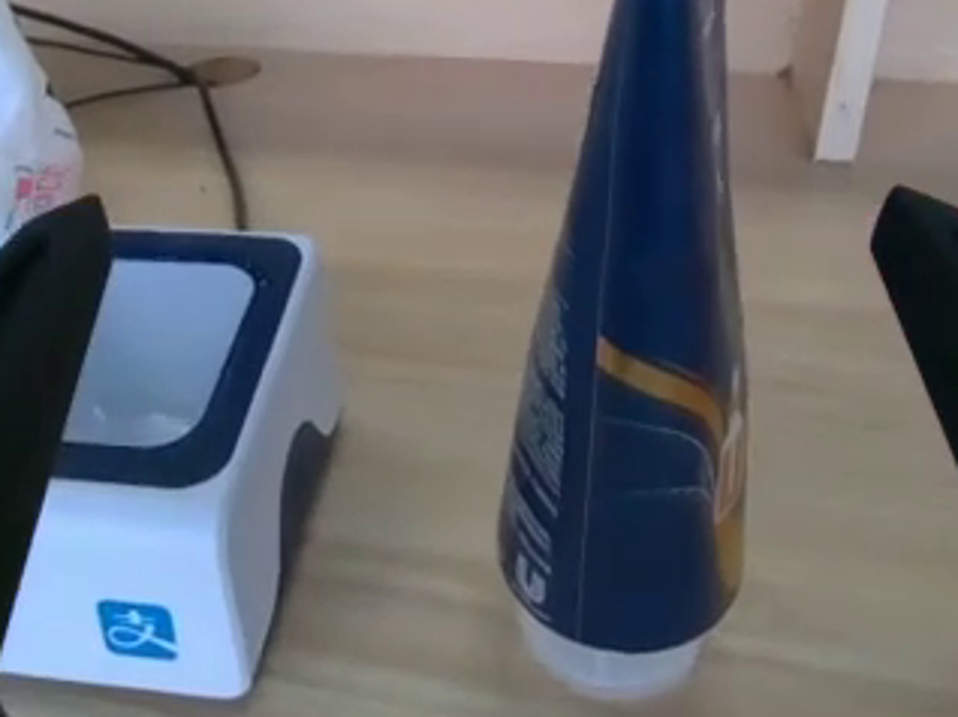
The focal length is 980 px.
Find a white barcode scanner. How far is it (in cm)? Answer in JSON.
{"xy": [206, 405], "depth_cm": 24.5}
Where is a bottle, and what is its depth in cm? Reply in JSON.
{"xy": [622, 516], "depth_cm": 18.5}
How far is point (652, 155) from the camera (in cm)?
13.8
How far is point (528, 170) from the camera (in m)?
0.464
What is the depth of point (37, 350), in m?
0.094
